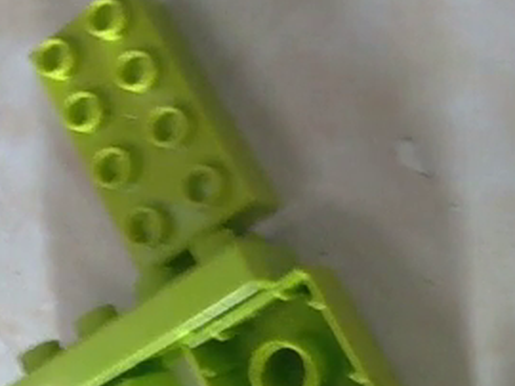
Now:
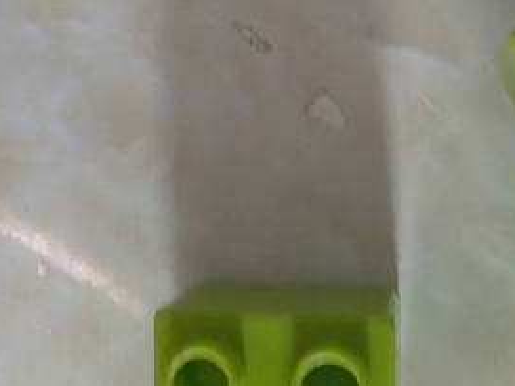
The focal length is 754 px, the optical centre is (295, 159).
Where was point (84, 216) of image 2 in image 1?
out of view
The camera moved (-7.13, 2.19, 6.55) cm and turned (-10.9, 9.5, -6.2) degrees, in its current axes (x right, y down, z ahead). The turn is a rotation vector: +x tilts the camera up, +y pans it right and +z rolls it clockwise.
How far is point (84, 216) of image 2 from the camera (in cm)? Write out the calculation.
In image 1: out of view, so can't triangulate
Depth by eye ≈ 12.0 cm
